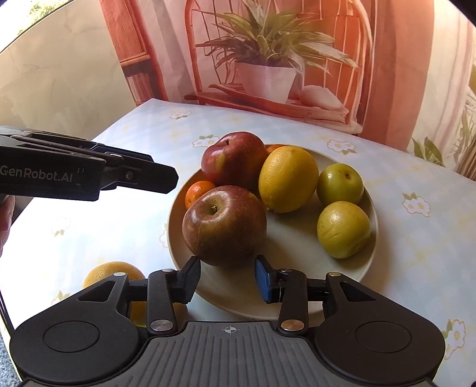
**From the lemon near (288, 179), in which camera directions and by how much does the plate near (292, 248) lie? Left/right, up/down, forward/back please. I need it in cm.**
right 0.8, down 6.1 and forward 1.2

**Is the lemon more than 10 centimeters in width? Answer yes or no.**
no

